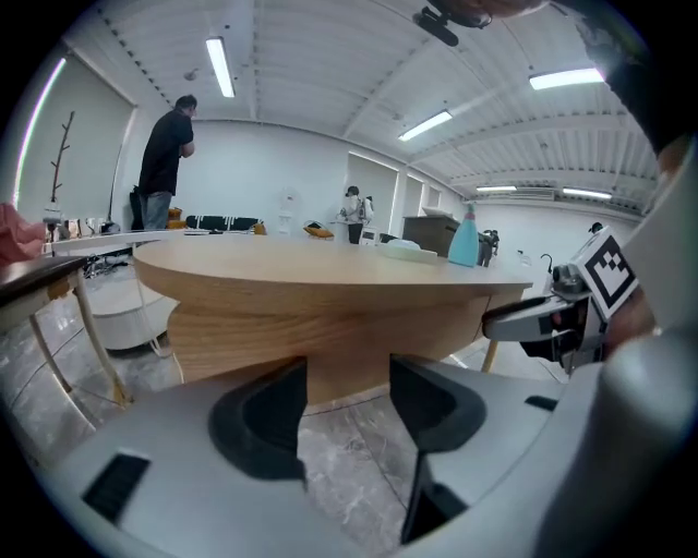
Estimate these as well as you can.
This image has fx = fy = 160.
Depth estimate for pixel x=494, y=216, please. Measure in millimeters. Approx. 4053 millimeters
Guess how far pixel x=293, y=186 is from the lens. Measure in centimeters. Approx. 301.3 centimeters
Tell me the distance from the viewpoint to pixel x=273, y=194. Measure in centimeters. Approx. 289.5 centimeters
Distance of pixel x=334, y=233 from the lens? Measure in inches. Approx. 125.6 inches
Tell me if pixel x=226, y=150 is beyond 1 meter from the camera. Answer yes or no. Yes
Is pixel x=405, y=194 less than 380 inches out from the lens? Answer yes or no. Yes
